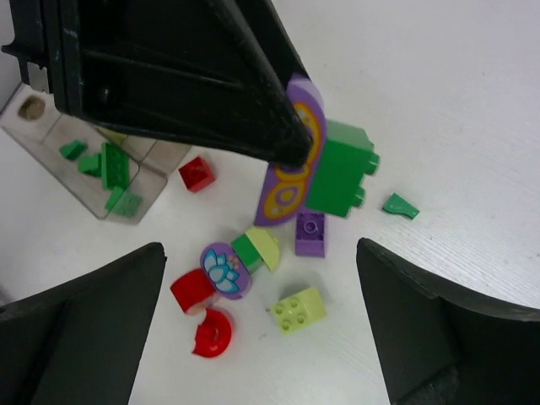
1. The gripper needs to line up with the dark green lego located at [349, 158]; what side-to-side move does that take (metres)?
Right by 0.036 metres
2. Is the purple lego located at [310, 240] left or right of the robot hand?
Right
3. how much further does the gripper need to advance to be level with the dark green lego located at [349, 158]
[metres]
About 0.016 metres
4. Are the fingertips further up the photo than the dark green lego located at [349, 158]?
No
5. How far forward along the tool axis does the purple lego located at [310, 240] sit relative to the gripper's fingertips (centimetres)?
About 11.2 centimetres
